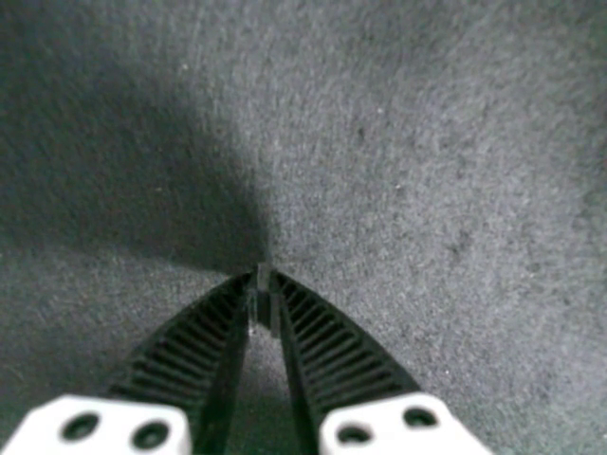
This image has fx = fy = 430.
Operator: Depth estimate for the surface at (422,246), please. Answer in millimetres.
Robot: The camera is 122 mm from the surface at (422,246).
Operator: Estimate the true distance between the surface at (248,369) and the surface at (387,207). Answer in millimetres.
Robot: About 68 mm, straight-line.
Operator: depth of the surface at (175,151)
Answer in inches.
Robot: I'd say 4.4 in.
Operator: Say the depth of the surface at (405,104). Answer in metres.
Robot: Approximately 0.107 m.
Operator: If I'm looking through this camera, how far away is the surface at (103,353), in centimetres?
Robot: About 13.8 cm.
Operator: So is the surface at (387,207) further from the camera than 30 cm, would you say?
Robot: No
